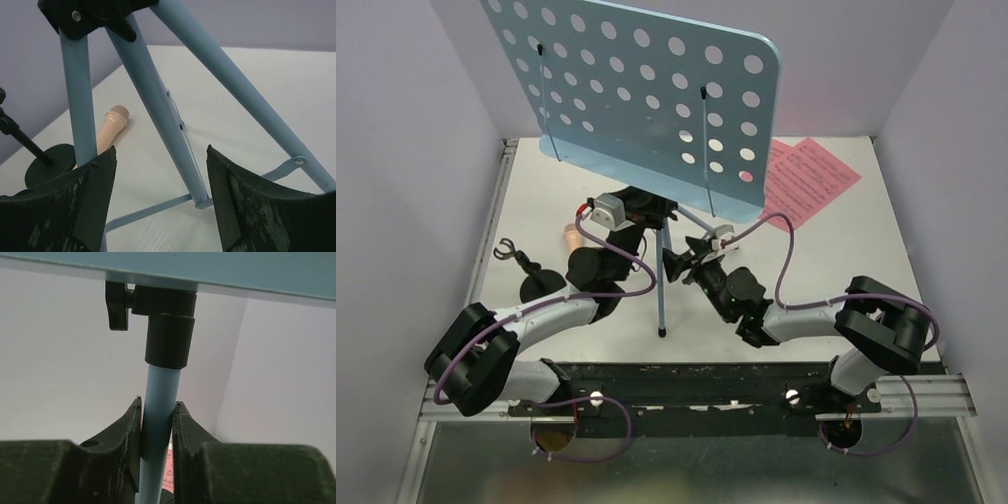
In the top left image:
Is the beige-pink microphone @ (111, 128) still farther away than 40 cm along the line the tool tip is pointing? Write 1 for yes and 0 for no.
0

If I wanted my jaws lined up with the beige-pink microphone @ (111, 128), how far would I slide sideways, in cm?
left 11.2

